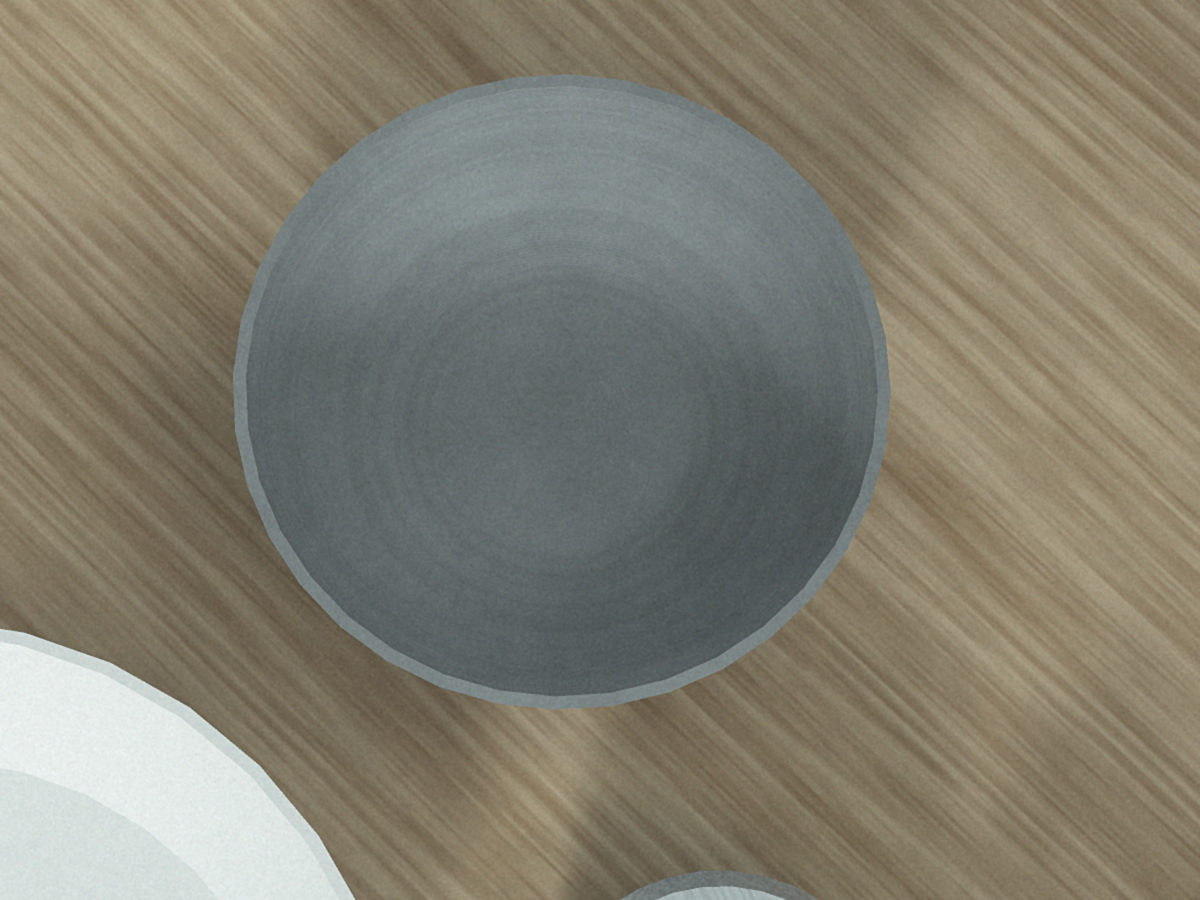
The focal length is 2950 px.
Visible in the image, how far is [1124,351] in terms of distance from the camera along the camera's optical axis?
74.0 centimetres

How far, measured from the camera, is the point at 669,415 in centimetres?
73.0

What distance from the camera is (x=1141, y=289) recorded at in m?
0.744

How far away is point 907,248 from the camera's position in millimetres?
746

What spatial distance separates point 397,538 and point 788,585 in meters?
0.097

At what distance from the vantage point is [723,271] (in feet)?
2.388

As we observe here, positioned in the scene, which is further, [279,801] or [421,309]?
[421,309]

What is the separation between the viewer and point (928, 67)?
0.758 meters

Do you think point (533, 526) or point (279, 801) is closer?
point (279, 801)

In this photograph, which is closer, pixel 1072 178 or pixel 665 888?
pixel 665 888

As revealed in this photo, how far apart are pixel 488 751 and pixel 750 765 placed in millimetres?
63

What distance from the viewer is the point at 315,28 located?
2.486ft

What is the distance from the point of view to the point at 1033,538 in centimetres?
72.8

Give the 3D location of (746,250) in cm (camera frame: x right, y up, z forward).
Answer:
(3.6, 4.9, 72.2)

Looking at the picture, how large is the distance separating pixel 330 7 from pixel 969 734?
246 millimetres

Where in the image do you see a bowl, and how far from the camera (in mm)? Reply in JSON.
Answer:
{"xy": [561, 391], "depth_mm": 731}

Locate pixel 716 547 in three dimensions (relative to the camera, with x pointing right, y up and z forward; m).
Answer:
(0.028, -0.024, 0.716)

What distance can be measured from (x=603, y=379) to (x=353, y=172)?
0.082 metres
